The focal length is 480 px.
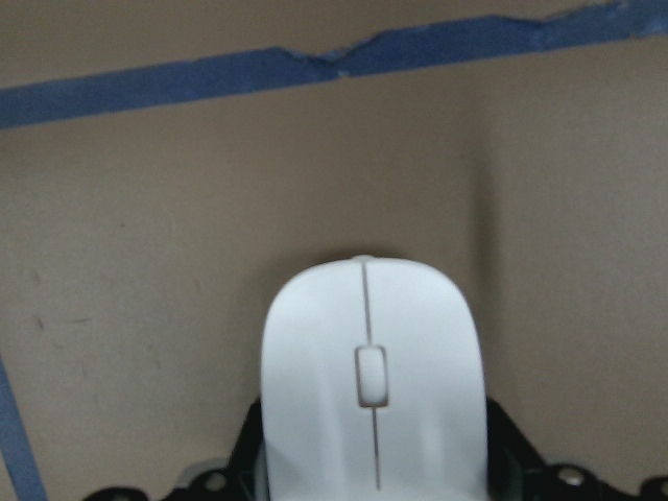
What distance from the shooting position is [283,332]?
12.4cm

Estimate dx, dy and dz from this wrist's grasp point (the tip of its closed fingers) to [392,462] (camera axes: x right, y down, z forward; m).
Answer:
(0.003, -0.004, -0.035)

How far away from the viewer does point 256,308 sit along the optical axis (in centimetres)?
13.8

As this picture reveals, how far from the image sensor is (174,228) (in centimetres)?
13.3

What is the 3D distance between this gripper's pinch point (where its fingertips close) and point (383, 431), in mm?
37

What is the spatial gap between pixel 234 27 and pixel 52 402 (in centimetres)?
12.3

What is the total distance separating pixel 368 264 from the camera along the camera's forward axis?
0.407ft

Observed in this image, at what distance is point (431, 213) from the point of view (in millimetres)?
130

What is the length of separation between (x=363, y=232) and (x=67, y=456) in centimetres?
11.9

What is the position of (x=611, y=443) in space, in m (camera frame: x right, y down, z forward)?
(0.082, 0.060, 0.146)

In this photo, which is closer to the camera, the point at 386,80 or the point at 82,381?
the point at 386,80

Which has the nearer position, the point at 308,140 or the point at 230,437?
the point at 308,140

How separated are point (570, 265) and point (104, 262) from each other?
130 mm

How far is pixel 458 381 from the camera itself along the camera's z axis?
0.408 feet

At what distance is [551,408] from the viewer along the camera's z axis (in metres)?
0.14

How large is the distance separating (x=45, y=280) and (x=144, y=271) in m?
0.03

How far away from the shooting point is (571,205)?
129 mm

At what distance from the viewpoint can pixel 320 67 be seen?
12.1cm

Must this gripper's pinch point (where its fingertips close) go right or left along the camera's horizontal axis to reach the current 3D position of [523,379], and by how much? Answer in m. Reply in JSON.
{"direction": "right", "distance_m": 0.043}

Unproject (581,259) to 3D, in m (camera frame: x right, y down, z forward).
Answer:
(0.066, 0.003, 0.132)

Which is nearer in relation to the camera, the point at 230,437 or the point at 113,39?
the point at 113,39

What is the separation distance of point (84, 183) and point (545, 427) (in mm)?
151

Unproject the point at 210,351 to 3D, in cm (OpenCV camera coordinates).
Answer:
(-3.8, 3.1, 14.2)

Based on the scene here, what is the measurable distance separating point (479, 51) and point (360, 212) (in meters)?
0.05
